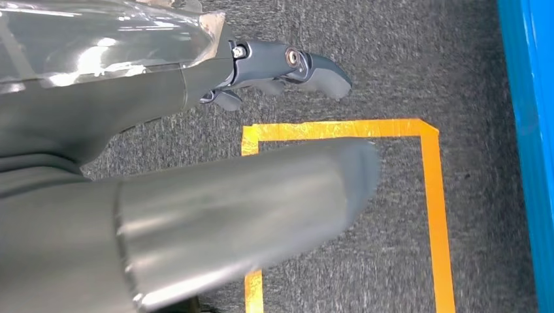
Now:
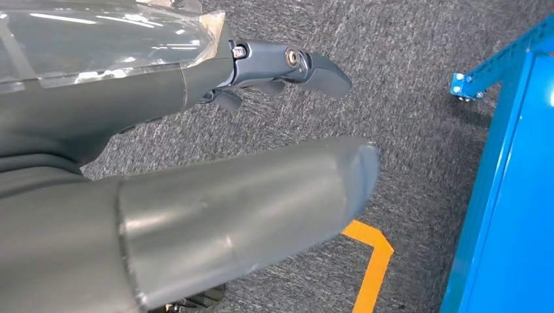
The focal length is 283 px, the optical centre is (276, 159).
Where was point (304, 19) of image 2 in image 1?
out of view
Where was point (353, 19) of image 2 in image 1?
out of view
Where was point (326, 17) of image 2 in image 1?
out of view
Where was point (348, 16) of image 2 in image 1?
out of view
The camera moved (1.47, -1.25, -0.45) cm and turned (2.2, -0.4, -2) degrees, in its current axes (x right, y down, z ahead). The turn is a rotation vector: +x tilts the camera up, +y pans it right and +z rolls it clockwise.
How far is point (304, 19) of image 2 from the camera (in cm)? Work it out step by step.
In image 1: out of view, so can't triangulate
Depth ≈ 53.7 cm
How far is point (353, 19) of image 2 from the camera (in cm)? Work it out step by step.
In image 1: out of view, so can't triangulate
Depth ≈ 54.4 cm
